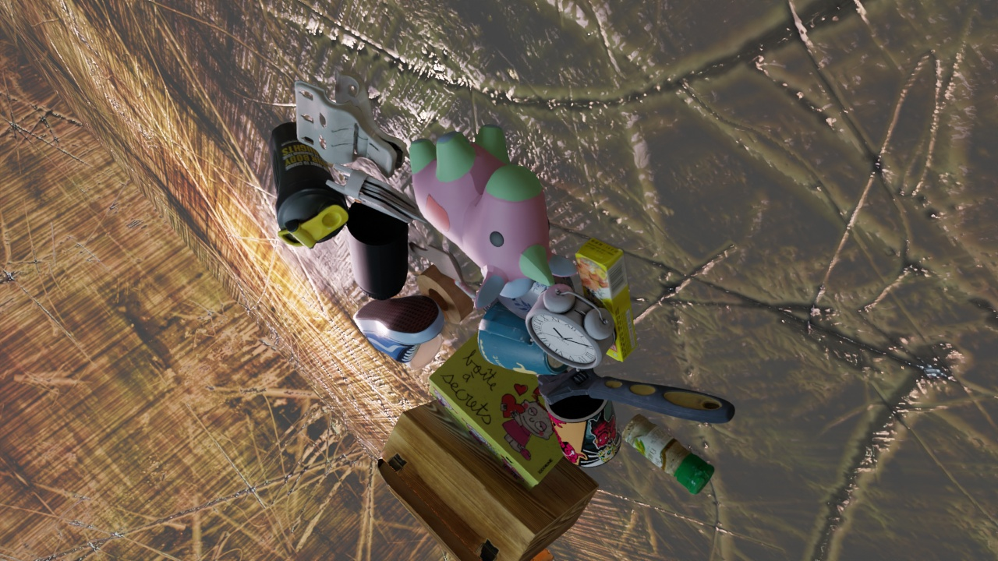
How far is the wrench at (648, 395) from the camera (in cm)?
82.0
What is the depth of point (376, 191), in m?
0.914
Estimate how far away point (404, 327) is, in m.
1.079
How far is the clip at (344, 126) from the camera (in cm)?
89.7
